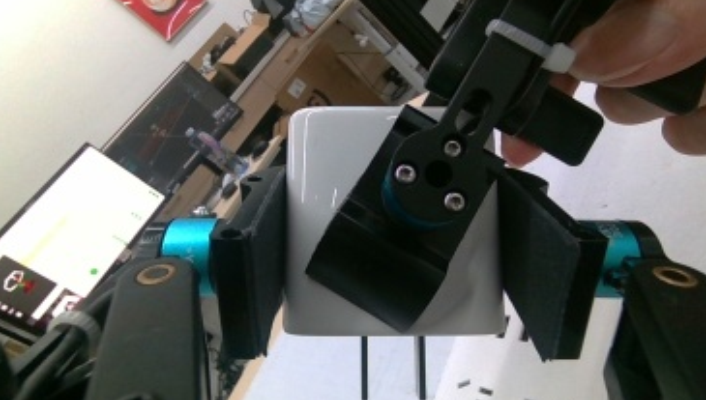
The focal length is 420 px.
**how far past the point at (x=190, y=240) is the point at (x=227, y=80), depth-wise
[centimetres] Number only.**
270

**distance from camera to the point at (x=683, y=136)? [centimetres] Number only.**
12

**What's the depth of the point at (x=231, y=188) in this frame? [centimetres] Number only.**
152

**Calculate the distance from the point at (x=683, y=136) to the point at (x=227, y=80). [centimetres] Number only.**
293

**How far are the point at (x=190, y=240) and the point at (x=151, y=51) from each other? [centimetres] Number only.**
317

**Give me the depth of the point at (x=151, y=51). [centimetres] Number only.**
279

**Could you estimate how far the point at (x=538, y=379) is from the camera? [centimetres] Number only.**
19

